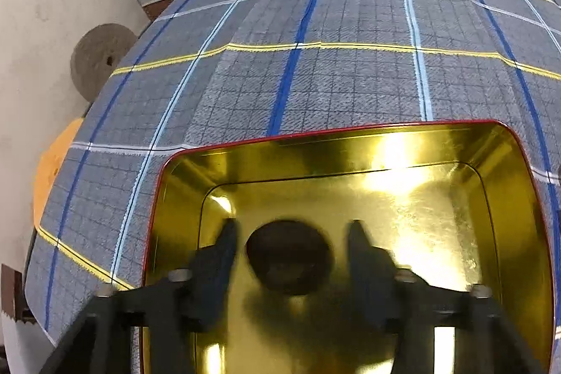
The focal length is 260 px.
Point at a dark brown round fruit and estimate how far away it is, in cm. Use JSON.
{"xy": [289, 256], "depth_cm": 10.2}
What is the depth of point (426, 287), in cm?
6.8
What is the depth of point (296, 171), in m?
0.141
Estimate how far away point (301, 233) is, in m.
0.105
